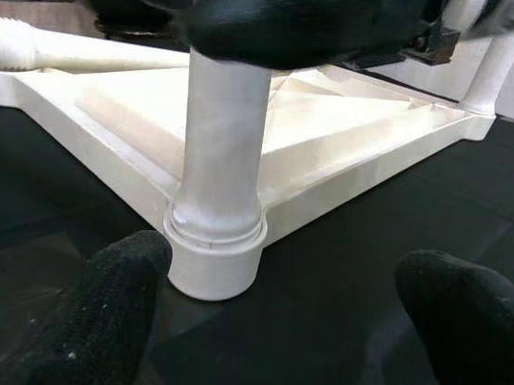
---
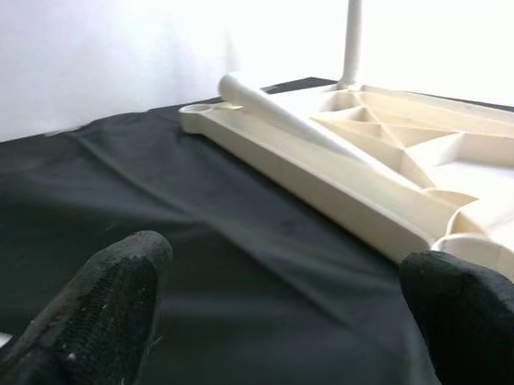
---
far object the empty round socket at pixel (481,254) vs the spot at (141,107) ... the spot at (141,107)
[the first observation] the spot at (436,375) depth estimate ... 8.1 cm
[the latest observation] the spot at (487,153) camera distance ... 40.7 cm
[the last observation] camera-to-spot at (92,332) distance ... 6.1 cm
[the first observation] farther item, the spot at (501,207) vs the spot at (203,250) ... the spot at (501,207)
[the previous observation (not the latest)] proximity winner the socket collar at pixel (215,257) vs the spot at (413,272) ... the spot at (413,272)
